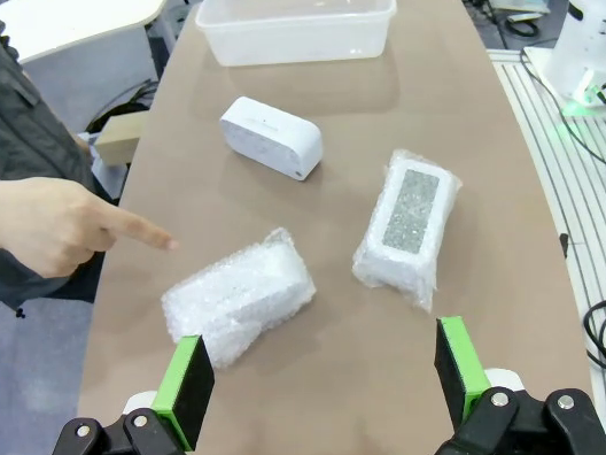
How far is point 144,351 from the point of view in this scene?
451 mm

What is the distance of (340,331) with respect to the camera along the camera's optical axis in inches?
17.46

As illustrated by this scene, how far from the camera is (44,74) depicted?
2.435 m

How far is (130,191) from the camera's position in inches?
22.65

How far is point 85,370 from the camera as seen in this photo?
442 millimetres

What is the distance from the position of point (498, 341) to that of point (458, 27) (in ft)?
1.983

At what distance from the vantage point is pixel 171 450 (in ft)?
0.293

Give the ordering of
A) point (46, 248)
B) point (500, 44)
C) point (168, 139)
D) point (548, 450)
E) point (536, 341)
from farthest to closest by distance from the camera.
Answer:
1. point (500, 44)
2. point (168, 139)
3. point (536, 341)
4. point (46, 248)
5. point (548, 450)

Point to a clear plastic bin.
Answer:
[295, 12]

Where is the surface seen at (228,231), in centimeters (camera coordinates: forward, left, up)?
(52.3, 9.4, -0.5)

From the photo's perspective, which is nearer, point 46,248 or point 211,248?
point 46,248

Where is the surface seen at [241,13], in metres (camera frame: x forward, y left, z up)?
(0.760, 0.127, 0.430)

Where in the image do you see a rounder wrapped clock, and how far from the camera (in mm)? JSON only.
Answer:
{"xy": [239, 295], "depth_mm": 390}

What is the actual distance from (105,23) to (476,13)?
2.249 m

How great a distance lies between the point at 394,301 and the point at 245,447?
22.7cm

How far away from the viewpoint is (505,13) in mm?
2236

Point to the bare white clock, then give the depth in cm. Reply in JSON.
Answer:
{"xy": [273, 137], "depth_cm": 50.2}

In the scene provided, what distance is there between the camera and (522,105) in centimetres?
77.5

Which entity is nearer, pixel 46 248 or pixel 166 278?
pixel 46 248

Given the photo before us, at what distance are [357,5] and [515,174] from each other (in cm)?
47.0

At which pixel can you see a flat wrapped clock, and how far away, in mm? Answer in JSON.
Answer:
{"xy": [408, 222], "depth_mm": 438}
